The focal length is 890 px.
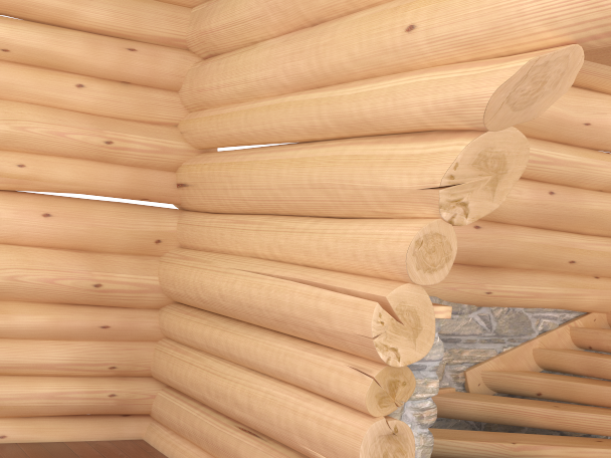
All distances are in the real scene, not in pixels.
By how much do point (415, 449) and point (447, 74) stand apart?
2.07 meters

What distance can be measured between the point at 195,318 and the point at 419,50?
3056 mm

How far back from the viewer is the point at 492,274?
22.5 ft

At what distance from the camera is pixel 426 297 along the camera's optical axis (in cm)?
490

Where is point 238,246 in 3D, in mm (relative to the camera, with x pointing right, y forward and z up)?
(-488, 6484, -129)

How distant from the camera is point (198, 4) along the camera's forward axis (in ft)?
24.6

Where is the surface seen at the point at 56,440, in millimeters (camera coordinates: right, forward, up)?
(-2001, 6988, -1700)

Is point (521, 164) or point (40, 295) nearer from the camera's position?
point (521, 164)

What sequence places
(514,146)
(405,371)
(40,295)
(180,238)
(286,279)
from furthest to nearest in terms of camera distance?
(180,238)
(40,295)
(286,279)
(405,371)
(514,146)

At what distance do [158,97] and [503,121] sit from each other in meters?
3.73

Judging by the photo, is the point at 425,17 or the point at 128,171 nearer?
the point at 425,17

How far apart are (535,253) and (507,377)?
97cm

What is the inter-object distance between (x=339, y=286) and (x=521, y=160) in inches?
48.3

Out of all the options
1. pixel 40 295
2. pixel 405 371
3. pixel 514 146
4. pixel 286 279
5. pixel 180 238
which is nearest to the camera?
pixel 514 146

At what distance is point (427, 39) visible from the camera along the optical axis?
15.2 ft

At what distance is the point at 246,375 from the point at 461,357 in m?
1.74

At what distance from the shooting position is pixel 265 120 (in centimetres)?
616

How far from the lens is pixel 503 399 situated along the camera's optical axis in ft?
21.9

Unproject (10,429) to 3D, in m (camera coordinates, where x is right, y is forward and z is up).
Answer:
(-2.32, 6.82, -1.58)

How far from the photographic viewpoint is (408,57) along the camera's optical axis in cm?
483

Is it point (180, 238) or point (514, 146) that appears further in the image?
point (180, 238)

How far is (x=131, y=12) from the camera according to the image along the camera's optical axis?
23.3ft

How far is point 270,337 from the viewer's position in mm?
5865
